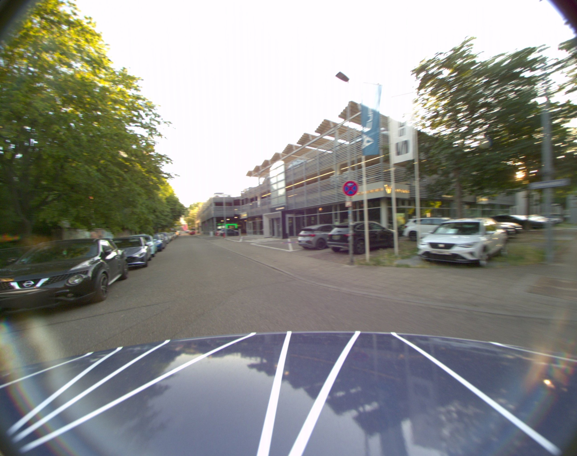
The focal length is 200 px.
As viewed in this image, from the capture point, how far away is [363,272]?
22.7 ft

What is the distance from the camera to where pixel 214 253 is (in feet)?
49.2

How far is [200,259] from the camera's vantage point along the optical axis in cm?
1201

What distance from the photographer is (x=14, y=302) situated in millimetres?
3663

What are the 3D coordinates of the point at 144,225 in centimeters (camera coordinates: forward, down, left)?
(1272, -30, 914)

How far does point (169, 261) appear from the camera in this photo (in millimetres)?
11865

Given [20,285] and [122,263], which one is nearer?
[20,285]

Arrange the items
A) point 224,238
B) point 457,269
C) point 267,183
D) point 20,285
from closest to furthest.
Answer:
1. point 20,285
2. point 457,269
3. point 267,183
4. point 224,238

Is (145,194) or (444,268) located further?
(145,194)

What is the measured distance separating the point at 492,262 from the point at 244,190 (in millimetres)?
34229

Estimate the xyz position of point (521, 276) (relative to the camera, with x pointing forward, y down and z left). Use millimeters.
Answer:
(5530, 1260, -6324)

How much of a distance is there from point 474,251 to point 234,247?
1659 centimetres

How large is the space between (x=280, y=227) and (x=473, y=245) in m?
20.0

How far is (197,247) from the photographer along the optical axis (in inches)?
822

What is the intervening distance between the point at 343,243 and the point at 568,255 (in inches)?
341

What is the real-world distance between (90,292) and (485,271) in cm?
1040

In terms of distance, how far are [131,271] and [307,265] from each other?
7891mm

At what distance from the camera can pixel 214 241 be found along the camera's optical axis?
1165 inches

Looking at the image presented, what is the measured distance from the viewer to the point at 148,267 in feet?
33.1

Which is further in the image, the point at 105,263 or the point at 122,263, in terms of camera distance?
the point at 122,263

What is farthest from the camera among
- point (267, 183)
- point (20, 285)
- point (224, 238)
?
point (224, 238)

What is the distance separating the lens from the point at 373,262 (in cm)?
808

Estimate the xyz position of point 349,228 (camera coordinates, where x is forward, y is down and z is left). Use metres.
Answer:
(10.05, -0.07, -2.98)
